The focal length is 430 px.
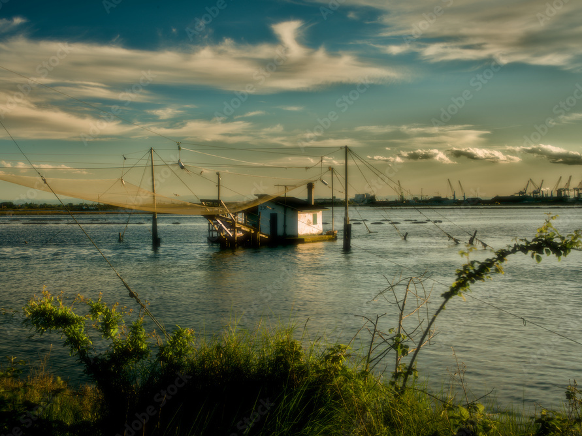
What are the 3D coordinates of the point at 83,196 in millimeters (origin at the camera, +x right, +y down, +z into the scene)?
(-6823, -693, 14007)

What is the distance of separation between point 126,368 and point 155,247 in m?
39.3

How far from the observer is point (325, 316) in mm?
14916

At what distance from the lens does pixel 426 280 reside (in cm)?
2328

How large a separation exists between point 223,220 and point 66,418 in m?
36.7

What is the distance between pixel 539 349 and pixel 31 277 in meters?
26.7

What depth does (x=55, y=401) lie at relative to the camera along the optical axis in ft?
19.3

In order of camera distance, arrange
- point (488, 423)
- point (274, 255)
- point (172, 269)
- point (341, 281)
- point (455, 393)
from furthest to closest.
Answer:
1. point (274, 255)
2. point (172, 269)
3. point (341, 281)
4. point (455, 393)
5. point (488, 423)

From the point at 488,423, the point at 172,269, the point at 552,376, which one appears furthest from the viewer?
the point at 172,269

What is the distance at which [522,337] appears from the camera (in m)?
12.6

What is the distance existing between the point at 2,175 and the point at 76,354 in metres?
7.11

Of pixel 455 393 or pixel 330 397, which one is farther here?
pixel 455 393

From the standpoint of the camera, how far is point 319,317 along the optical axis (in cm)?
1485

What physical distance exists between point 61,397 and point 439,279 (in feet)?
69.4

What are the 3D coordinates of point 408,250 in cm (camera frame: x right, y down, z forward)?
(1171, 324, 4259)

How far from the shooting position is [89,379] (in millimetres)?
8919

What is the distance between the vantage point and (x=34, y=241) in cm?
5533

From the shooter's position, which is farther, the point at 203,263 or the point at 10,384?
the point at 203,263

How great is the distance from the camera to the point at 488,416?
15.4 ft

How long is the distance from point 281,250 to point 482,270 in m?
36.2

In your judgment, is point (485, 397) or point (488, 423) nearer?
point (488, 423)

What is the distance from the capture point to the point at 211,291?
21.1m

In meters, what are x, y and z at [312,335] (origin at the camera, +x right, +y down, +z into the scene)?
(0.61, 3.34, 12.16)
